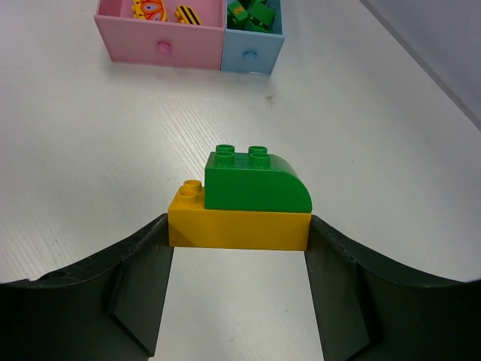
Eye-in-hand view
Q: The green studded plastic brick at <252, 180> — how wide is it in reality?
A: 4.0 centimetres.
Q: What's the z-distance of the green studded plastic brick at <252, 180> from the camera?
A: 12.5 centimetres.
